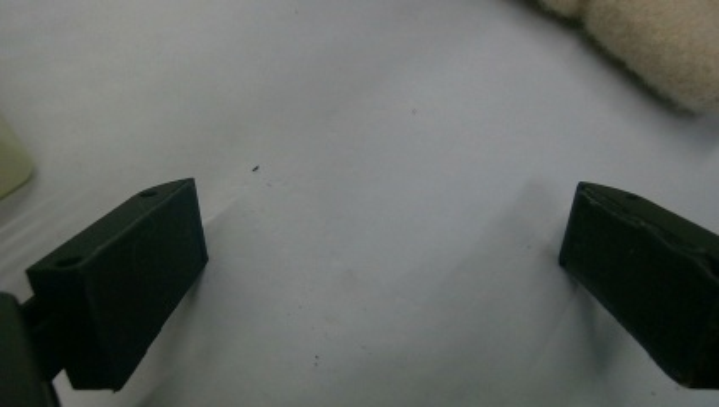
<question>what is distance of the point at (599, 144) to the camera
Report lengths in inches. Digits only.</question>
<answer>4.4</answer>
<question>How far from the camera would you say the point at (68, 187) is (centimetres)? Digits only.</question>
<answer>10.2</answer>
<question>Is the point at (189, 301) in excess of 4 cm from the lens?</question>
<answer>Yep.</answer>
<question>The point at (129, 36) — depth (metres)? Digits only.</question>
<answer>0.125</answer>
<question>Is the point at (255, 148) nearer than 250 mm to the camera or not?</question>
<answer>Yep.</answer>
